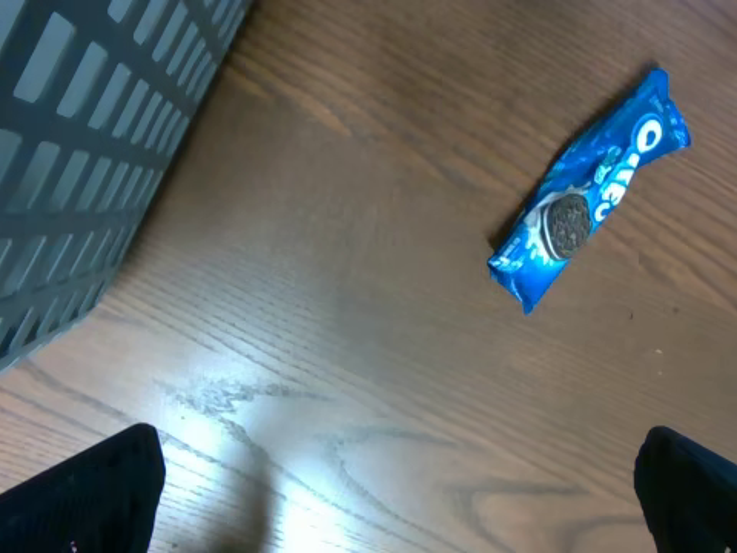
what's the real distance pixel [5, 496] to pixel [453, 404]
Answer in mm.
341
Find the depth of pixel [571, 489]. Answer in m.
0.397
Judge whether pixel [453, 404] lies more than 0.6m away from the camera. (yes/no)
no
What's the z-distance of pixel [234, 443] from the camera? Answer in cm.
37.6
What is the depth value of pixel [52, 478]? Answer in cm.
7.5
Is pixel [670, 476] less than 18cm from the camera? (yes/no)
yes
